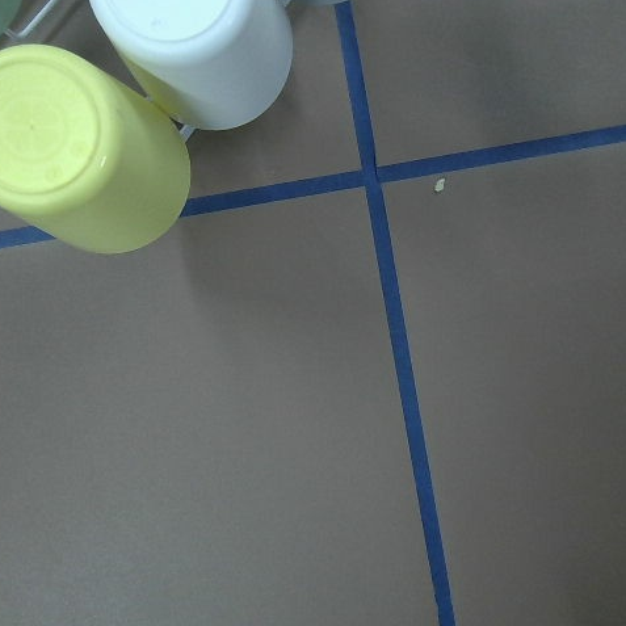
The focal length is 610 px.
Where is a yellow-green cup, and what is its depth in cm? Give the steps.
Location: (55, 141)
Endpoints: (31, 222), (109, 76)
Size in the image = sqrt((109 - 31)**2 + (222 - 76)**2) = 166 px
True size ~ 5.8 cm
Distance from the camera = focal length * true size / size in the image = 610 * 5.8 / 166 = 21.3 cm
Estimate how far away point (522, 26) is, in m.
0.36
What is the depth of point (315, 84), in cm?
36.0
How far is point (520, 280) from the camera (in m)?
0.37
